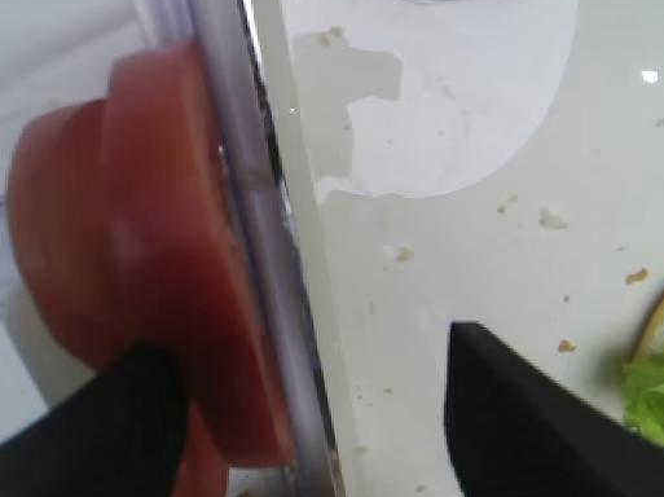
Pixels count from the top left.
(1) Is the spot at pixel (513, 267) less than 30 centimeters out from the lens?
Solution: Yes.
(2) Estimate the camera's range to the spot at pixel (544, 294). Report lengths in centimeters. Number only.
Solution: 20.0
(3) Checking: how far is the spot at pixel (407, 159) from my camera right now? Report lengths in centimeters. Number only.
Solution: 17.1
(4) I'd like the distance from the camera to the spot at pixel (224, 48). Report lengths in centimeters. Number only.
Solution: 15.1
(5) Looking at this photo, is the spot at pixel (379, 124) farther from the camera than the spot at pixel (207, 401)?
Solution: Yes.
